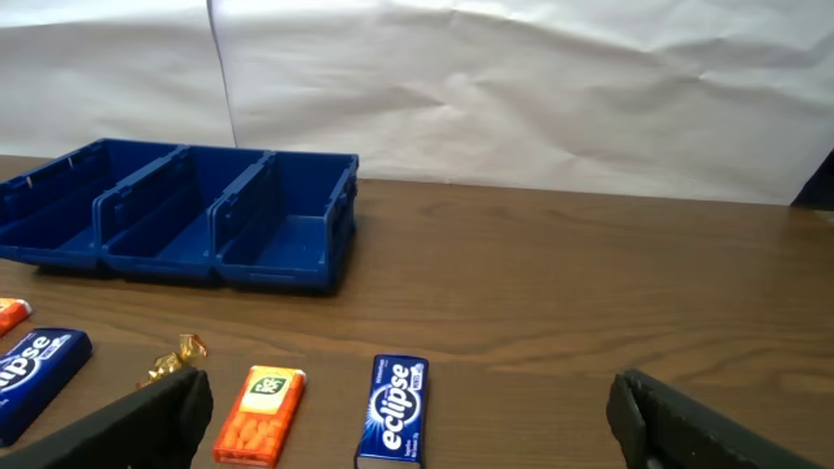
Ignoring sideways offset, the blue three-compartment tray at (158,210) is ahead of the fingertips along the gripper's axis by 31.0 cm.
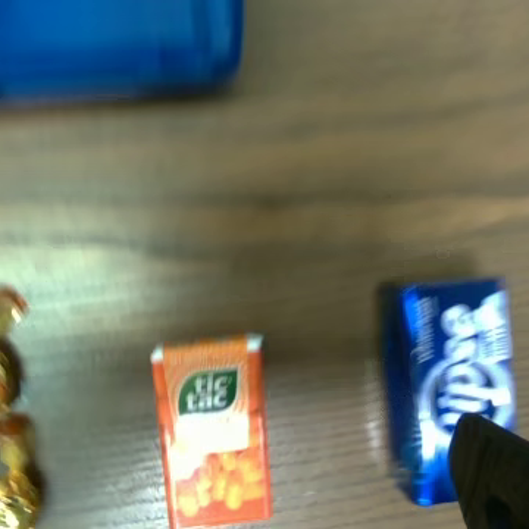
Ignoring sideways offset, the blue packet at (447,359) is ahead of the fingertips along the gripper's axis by 6.3 cm.
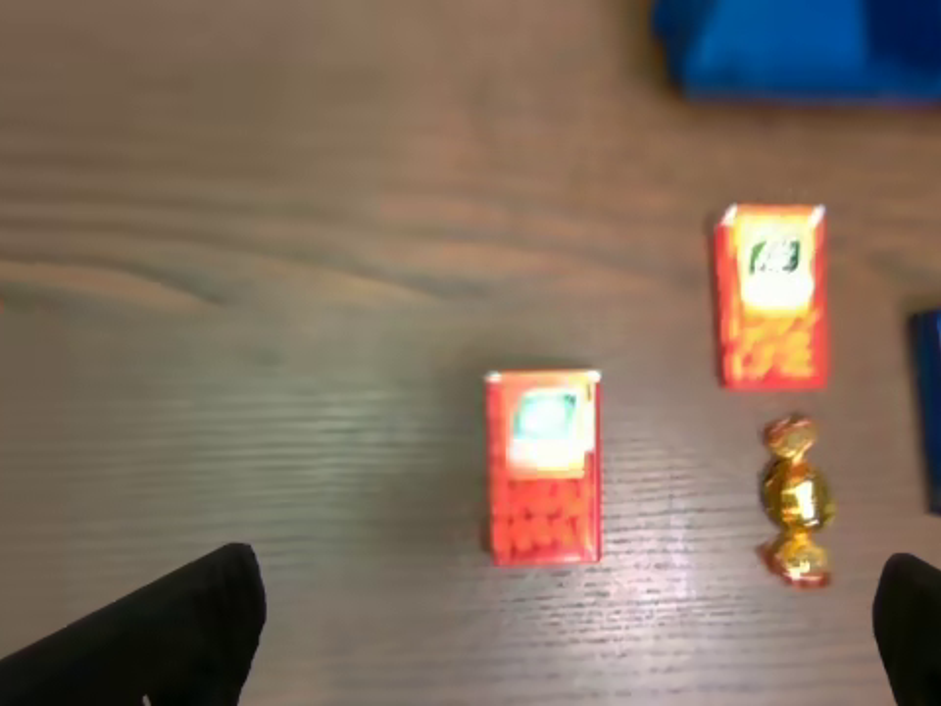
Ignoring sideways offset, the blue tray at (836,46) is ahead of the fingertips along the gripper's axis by 19.2 cm.
